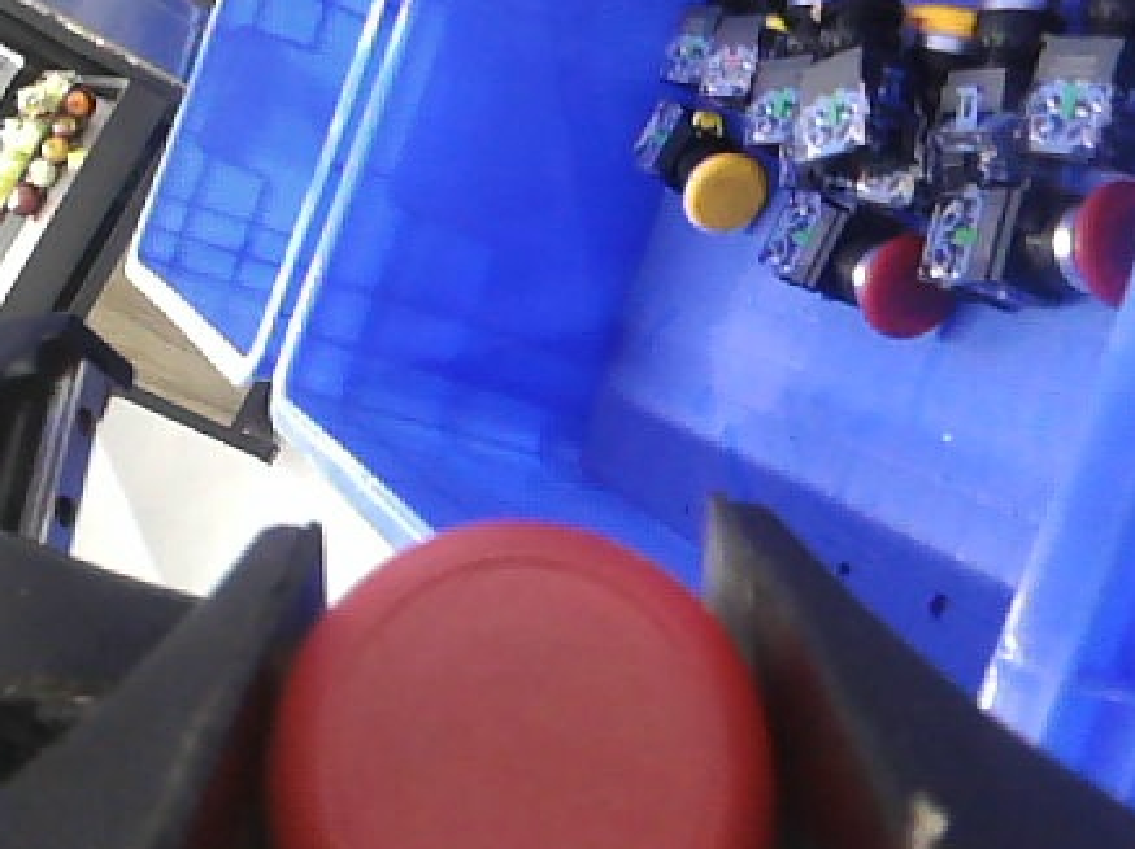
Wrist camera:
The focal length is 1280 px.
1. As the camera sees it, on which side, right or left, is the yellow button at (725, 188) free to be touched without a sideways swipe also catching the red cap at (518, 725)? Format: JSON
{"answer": "right"}
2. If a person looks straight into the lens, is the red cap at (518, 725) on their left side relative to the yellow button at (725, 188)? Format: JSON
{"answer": "no"}
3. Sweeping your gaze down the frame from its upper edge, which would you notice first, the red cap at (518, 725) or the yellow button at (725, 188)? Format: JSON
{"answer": "the yellow button"}
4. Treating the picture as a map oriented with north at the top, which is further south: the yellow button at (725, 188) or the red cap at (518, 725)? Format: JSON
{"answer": "the red cap"}
